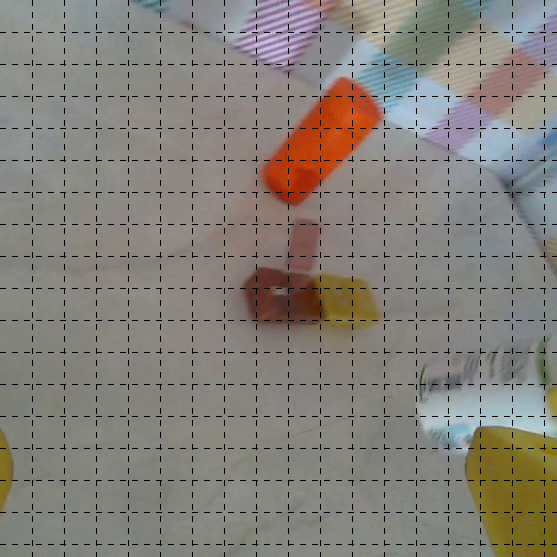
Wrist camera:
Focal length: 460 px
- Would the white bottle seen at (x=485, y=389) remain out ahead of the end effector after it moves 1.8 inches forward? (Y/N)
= Y
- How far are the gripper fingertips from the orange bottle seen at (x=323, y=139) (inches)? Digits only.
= 12.9
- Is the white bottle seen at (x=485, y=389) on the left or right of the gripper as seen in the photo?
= right
